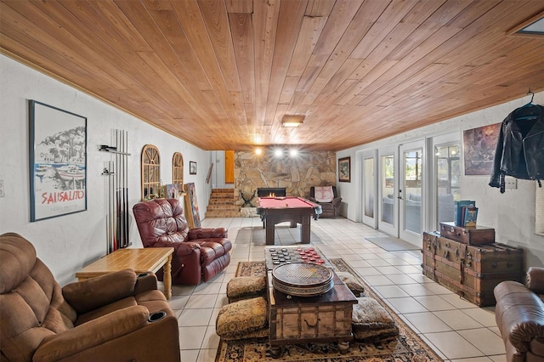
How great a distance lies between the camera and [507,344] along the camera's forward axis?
5.36 feet

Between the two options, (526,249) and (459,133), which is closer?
(526,249)

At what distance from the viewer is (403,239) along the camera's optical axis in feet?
17.0

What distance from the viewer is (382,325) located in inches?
80.2

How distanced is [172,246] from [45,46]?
2.29 m

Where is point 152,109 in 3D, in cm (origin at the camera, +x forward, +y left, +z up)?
(318, 154, 93)

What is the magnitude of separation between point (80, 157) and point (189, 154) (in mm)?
4267

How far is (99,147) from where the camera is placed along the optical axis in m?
2.76

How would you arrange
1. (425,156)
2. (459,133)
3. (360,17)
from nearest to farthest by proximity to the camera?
(360,17)
(459,133)
(425,156)

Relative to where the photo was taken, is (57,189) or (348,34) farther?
(57,189)

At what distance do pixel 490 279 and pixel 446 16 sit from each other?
2.74m

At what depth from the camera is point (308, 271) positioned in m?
2.15

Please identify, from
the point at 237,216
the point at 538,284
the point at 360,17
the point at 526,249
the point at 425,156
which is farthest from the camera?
the point at 237,216

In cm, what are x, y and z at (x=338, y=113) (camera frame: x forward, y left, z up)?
(338, -92, 93)

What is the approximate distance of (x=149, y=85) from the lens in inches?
92.2

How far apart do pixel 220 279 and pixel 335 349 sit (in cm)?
182

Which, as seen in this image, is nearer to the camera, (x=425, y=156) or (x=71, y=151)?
(x=71, y=151)

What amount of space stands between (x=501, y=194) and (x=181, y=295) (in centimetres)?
405

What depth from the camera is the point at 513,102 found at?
9.28 feet

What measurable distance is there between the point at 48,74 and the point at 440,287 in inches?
185

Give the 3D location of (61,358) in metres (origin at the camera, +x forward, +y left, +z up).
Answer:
(1.24, 1.06, -0.89)

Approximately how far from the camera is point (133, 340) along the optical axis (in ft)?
4.50

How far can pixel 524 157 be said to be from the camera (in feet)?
8.21
